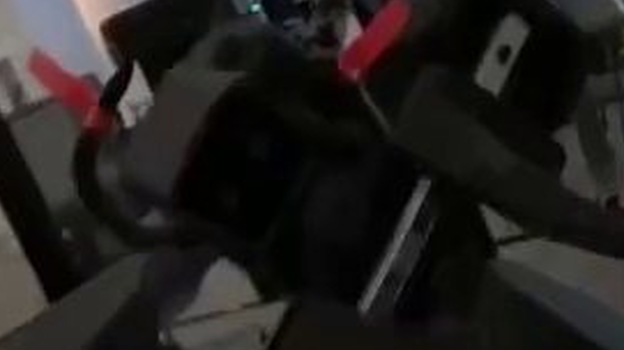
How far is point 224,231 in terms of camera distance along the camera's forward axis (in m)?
0.216

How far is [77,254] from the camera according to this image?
722 mm

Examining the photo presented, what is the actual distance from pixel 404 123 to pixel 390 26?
36 mm

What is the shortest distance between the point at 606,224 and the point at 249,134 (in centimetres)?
9.7

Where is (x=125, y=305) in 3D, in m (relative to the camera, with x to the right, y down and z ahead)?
(-0.021, 0.015, 0.084)

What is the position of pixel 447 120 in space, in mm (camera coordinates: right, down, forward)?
(36, -15, 204)

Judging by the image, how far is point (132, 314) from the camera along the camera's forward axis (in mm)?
86

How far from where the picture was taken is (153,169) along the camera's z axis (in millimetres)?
210

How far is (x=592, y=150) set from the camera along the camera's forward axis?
103.27 inches

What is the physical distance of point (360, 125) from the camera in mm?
219

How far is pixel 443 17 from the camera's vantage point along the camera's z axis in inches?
9.22

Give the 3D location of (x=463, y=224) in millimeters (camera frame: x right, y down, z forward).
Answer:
(43, 14, 219)

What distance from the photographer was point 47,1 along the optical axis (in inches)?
179.16

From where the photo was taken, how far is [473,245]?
220 mm
